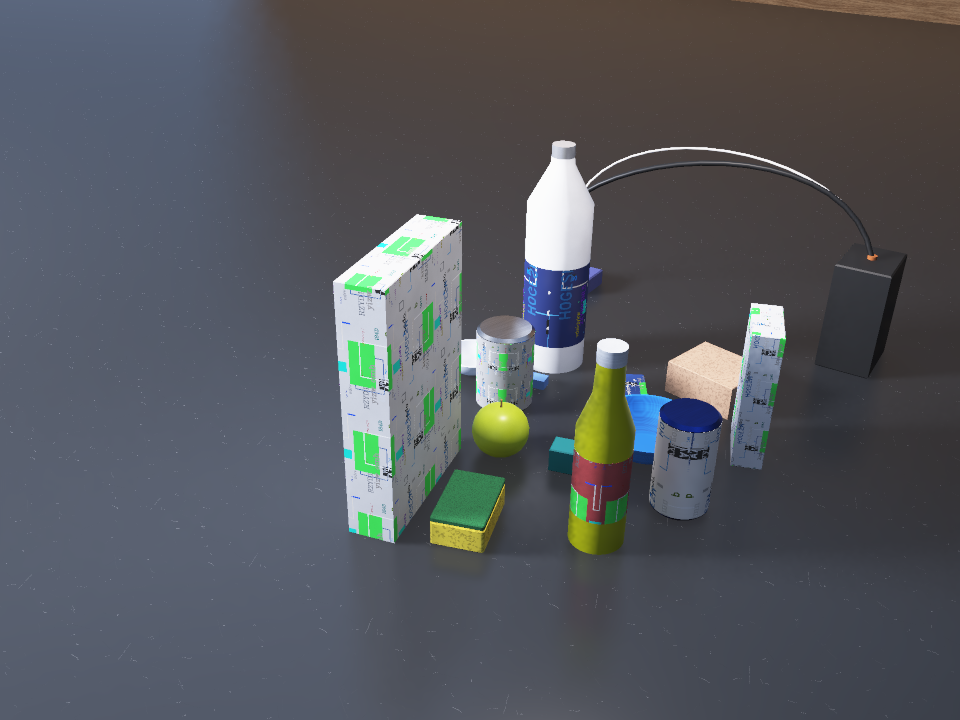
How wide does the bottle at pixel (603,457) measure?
5.9 centimetres

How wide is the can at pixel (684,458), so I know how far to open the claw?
6.5 centimetres

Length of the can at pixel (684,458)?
13.4 centimetres

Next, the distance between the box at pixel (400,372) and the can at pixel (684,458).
31.4 centimetres

